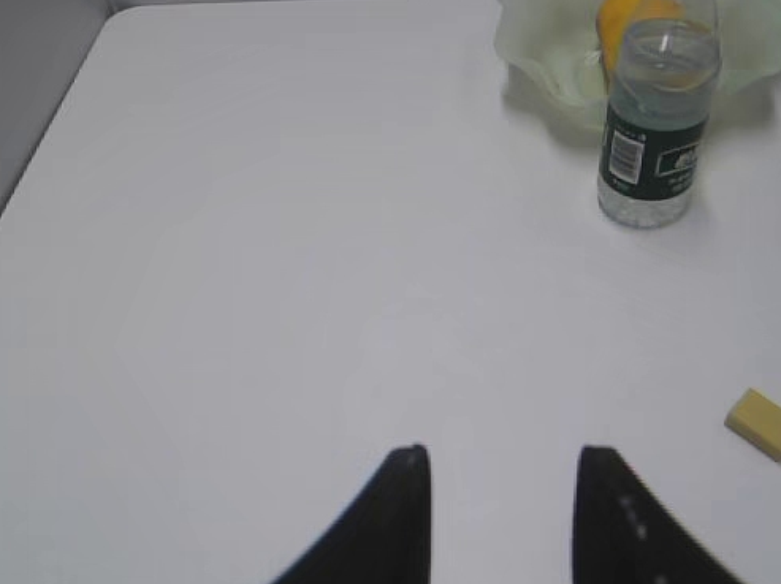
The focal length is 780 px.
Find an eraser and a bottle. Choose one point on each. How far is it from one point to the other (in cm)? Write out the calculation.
Eraser: at (756, 417), depth ~ 38.8 cm
Bottle: at (667, 62), depth ~ 41.1 cm
Gap in the image plane ~ 18.7 cm
Depth gap = 41.1 - 38.8 = 2.3 cm
Total distance = sqrt(gap in the image plane**2 + depth gap**2) = sqrt(18.7**2 + 2.3**2) = 18.8 cm
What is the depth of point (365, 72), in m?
0.613
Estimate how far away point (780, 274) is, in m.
0.462
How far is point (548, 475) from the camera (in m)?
0.381
